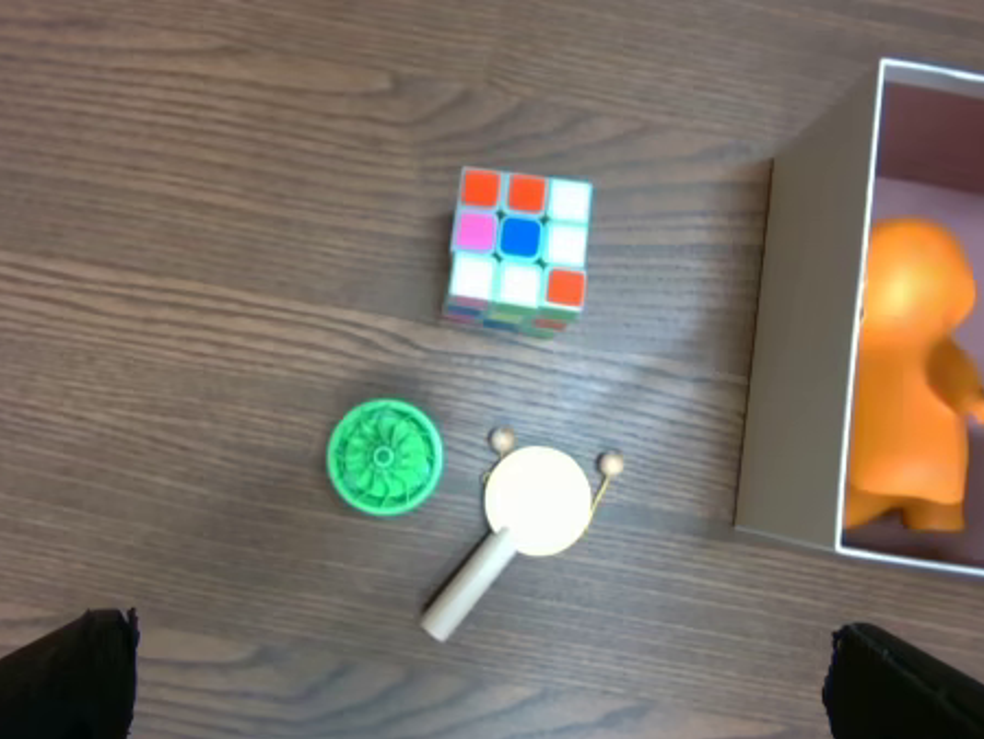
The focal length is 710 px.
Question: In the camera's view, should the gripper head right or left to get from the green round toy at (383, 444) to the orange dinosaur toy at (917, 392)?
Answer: right

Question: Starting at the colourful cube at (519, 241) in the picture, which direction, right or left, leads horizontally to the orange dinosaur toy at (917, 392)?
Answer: right

